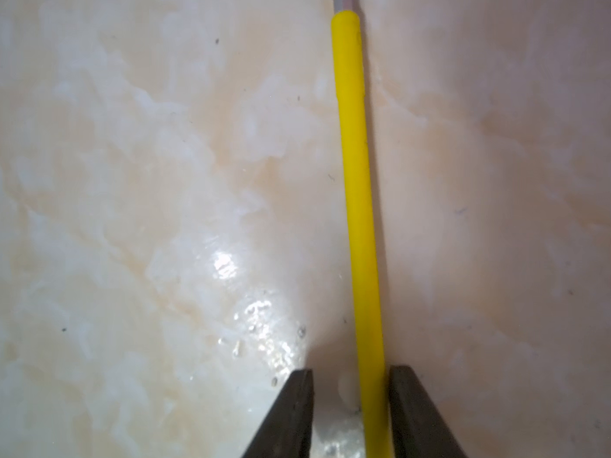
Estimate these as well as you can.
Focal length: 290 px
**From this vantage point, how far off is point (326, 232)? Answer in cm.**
~9.6 cm

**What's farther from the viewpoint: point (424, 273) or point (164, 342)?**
point (164, 342)

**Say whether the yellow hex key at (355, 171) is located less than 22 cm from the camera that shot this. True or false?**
true

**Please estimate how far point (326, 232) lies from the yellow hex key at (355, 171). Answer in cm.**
~2.1 cm

